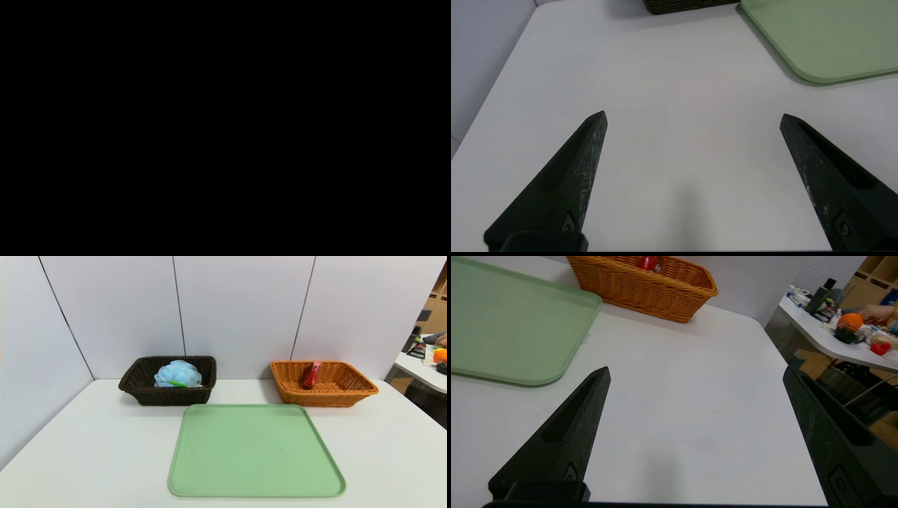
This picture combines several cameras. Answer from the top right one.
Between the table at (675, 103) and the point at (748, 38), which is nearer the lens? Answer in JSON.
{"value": "table at (675, 103)"}

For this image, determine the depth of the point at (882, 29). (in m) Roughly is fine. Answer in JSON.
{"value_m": 0.35}

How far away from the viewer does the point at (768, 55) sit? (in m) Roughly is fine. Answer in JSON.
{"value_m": 0.34}

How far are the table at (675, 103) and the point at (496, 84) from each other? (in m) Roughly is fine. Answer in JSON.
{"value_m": 0.28}

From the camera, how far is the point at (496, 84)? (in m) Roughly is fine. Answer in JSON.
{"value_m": 0.35}

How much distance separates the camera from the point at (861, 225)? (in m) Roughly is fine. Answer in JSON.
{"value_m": 0.07}

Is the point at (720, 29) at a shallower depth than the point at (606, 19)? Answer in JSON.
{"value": true}

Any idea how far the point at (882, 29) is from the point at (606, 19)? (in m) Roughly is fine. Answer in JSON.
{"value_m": 0.47}

